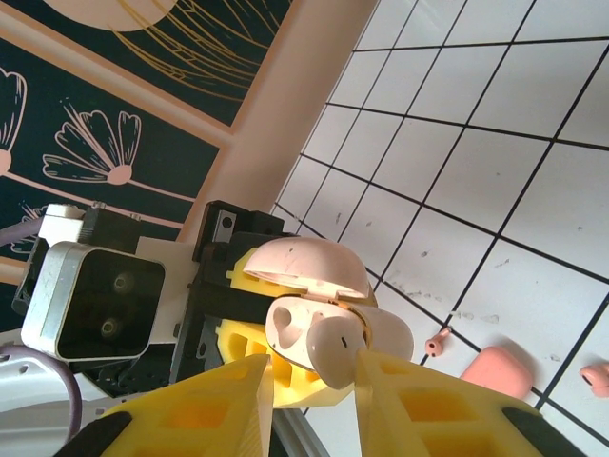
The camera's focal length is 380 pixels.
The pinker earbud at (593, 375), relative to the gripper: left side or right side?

right

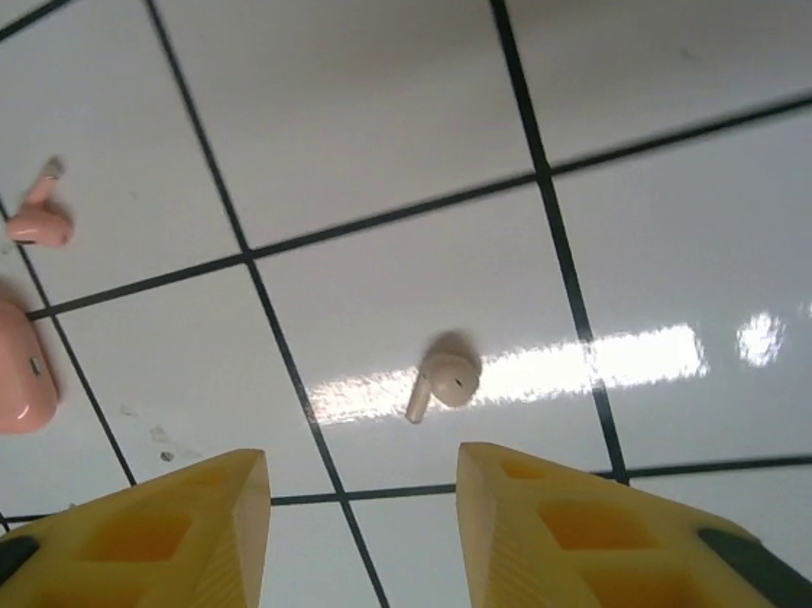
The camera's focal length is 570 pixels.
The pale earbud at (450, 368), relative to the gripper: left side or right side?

right

